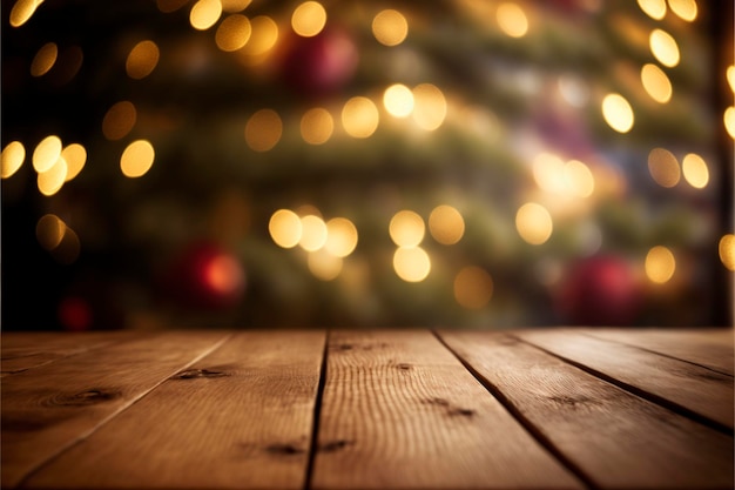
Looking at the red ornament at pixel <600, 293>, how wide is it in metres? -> Maybe 0.07 metres.
